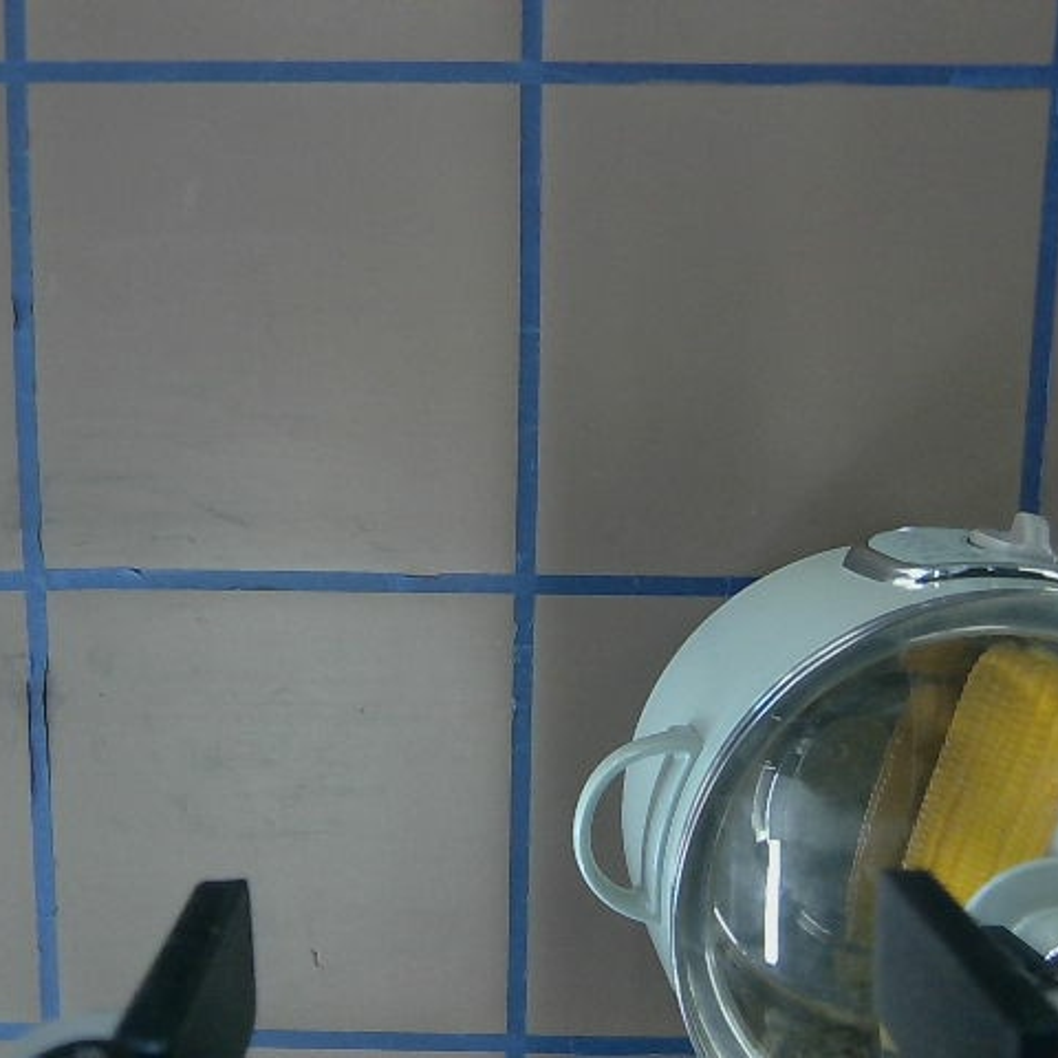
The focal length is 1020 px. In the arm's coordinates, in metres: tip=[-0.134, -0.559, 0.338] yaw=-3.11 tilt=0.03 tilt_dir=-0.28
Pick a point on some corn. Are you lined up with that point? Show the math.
Corn: at (1021, 737)
Going straight down, the gripper lands at: (520, 583)
Offset right in the picture ~ 0.197 m
Offset up in the picture ~ -0.049 m
Picture right, in the arm's axes = (cos(yaw), sin(yaw)) = (cos(-3.11), sin(-3.11)) = (-1.000, -0.032)
Picture up, in the arm's axes = (-sin(yaw), cos(yaw)) = (0.032, -1.000)
Move = offset right * picture right + offset up * picture up = 0.197 * (-1.000, -0.032) + (-0.049) * (0.032, -1.000) = (-0.199, 0.043) m
New position = tip + move = (-0.134, -0.559) + (-0.199, 0.043) = (-0.333, -0.516) m
Length of the move = sqrt((-0.199)**2 + 0.043**2) = 0.204 m
Lined up (within 0.02 m)? 0.204 >= 0.02, so no
